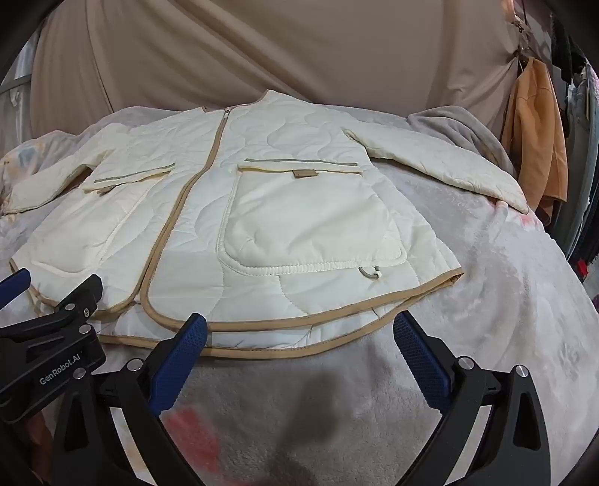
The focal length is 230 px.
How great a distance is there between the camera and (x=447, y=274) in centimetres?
15.2

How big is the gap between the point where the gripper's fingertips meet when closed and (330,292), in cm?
2.4

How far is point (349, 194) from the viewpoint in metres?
0.217

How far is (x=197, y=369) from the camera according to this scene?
0.111m

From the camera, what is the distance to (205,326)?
4.21 inches

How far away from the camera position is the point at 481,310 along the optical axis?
141mm

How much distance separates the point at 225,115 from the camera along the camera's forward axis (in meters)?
0.423

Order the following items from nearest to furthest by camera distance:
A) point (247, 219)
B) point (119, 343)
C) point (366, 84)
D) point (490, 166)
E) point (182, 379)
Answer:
1. point (182, 379)
2. point (119, 343)
3. point (247, 219)
4. point (490, 166)
5. point (366, 84)

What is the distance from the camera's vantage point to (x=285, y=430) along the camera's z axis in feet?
0.305

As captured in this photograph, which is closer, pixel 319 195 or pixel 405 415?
pixel 405 415

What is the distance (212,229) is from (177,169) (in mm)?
173

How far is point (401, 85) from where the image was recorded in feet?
1.637

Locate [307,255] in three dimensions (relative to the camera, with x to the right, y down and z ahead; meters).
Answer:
(0.005, 0.002, 0.157)

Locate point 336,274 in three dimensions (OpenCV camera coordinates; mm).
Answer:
(23, 15, 149)

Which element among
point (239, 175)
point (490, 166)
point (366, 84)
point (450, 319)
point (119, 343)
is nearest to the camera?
point (119, 343)

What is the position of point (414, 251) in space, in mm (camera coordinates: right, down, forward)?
(92, 0, 171)

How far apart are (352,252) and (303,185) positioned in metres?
0.097

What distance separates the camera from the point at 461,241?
21.7cm

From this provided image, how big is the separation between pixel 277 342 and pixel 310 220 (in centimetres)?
9.9

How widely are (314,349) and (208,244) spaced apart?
10.9 centimetres

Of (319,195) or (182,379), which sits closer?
(182,379)

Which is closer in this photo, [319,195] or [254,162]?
[319,195]

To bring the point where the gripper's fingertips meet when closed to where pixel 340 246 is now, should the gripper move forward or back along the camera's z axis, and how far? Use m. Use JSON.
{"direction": "forward", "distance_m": 0.036}

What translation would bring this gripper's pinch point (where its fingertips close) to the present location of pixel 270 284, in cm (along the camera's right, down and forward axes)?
(-1.9, -1.6, 1.3)

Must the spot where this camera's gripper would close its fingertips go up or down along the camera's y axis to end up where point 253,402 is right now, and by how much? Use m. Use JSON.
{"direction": "down", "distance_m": 0.043}

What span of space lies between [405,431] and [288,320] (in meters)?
0.095

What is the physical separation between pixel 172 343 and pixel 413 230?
0.197 metres
